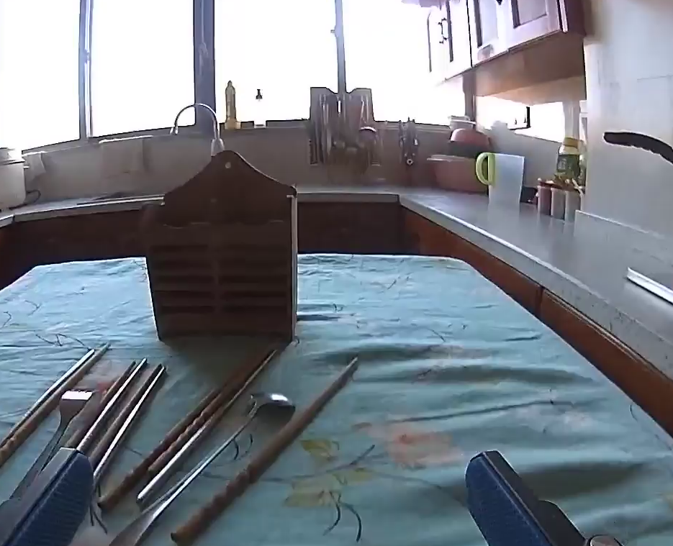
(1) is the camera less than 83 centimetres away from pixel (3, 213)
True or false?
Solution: false
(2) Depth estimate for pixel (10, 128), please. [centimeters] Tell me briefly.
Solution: 178.7 centimetres.
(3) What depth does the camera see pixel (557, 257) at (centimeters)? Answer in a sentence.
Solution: Its depth is about 58.6 centimetres.
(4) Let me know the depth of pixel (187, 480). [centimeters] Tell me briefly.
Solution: Roughly 19.2 centimetres.
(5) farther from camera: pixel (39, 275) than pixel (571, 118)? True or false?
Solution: false
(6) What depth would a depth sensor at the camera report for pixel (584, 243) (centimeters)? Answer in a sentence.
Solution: The camera is 71.9 centimetres from pixel (584, 243).
